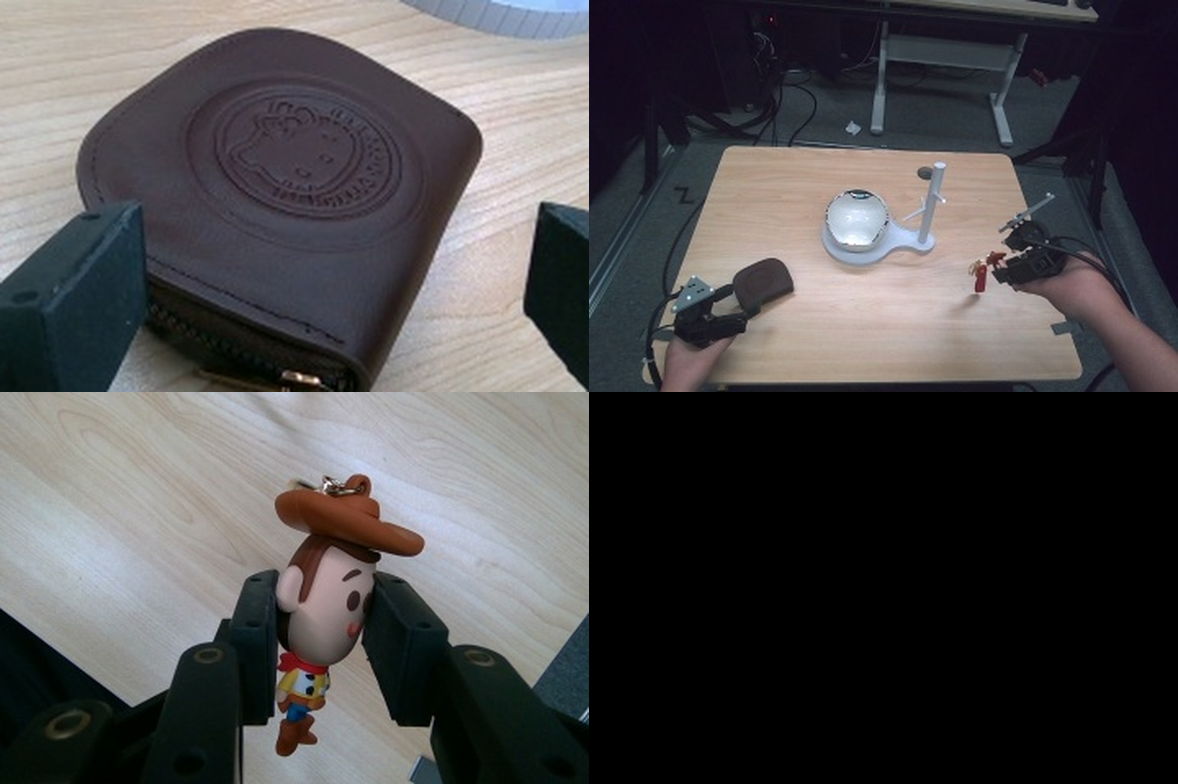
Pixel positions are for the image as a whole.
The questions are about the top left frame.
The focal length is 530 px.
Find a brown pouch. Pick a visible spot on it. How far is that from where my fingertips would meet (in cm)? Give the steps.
Where the fingertips would meet: at (332, 237), depth ≈ 11.4 cm
Brown pouch: at (288, 208), depth ≈ 12.4 cm
Forward = object depth - fingertip depth = 12.4 - 11.4 = 1.0 cm
Right of the fingertips ≈ -0.9 cm
Down from the fingertips ≈ -0.6 cm
Total distance = √(forward² + right² + down²) = √(1.0² + (-0.9)² + (-0.6)²) = 1.5 cm
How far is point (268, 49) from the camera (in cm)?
15.9
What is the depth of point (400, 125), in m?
0.151
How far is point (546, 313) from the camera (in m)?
0.092
